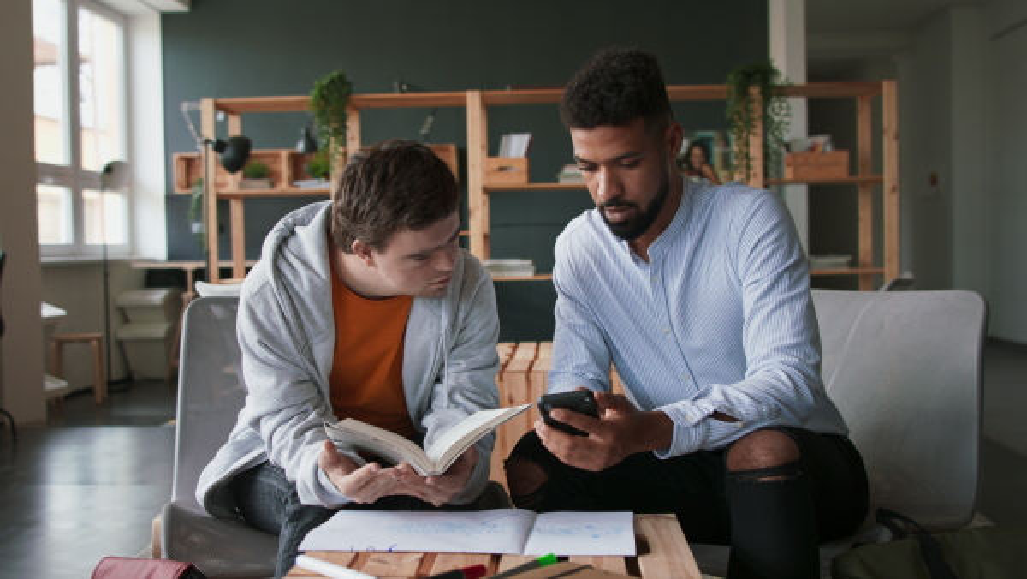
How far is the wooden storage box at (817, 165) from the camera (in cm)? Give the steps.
Opposite edges: (784, 168), (849, 165)
Actual size ≈ 37.1 cm
Size in pixels = √((849 - 784)² + (168 - 165)²) = 65 px
Focal length ≈ 910 px
Depth = focal length × actual size / size in pixels = 910 × 37.1 / 65 = 519.4 cm
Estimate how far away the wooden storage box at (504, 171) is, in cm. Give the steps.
Opposite edges: (483, 171), (529, 171)
Actual size ≈ 25.1 cm
Size in pixels = 529 - 483 = 46 px
Depth = focal length × actual size / size in pixels = 910 × 25.1 / 46 = 496.5 cm
